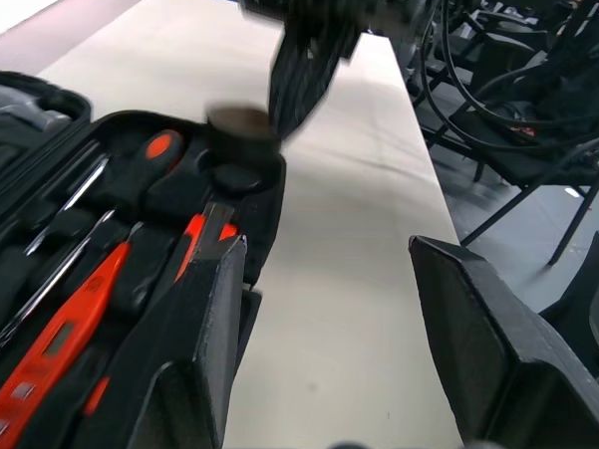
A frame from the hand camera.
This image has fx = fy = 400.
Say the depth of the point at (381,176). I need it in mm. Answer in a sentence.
The z-distance from the camera to the point at (381,176) is 336 millimetres.
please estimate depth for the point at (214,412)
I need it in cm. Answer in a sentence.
The camera sees the point at (214,412) at a depth of 6.6 centimetres.
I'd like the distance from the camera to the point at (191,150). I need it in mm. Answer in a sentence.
From the viewpoint of this photo, the point at (191,150) is 272 millimetres away.
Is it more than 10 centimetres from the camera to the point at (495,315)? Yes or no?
No
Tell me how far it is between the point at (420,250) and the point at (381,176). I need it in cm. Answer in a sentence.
Going straight from the point at (420,250) to the point at (381,176) covers 24.3 centimetres.
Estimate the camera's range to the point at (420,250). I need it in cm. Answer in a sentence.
Measured from the camera, the point at (420,250) is 10.0 centimetres away.
